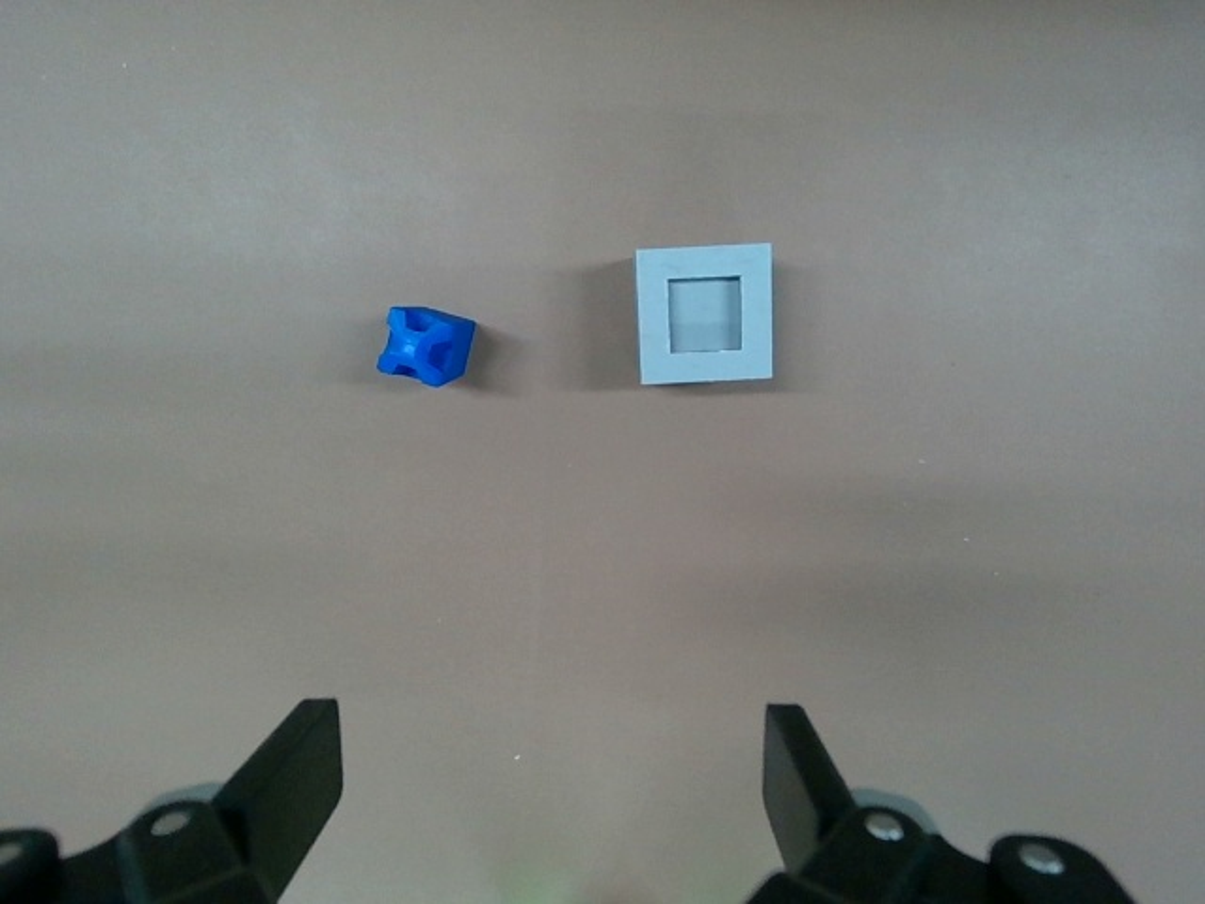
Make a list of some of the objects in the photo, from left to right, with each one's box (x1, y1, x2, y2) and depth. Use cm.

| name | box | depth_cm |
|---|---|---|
| blue plastic cube | [377, 307, 476, 386] | 48.9 |
| light blue square box | [635, 243, 772, 384] | 50.2 |

